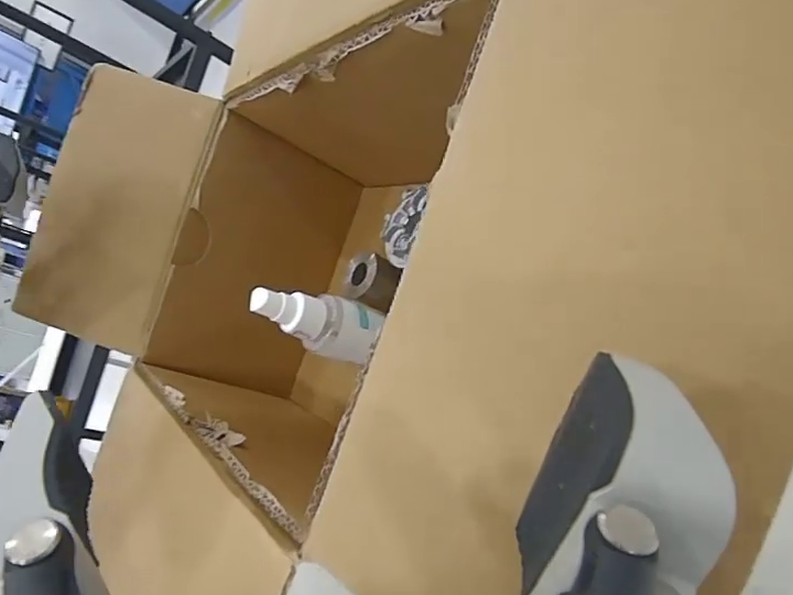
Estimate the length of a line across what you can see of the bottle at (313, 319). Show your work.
True size ~ 3.4 cm
Opposite edges: (305, 348), (321, 295)
Size in the image = sqrt((321 - 305)**2 + (348 - 295)**2) = 55 px
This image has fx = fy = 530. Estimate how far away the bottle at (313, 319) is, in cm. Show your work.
Depth = focal length * true size / size in the image = 530 * 3.4 / 55 = 32.8 cm
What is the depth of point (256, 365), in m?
0.49
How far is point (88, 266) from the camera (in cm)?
44.2
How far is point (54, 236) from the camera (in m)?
0.44
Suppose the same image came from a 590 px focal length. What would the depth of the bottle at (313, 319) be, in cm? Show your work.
Depth = focal length * true size / size in the image = 590 * 3.4 / 55 = 36.5 cm
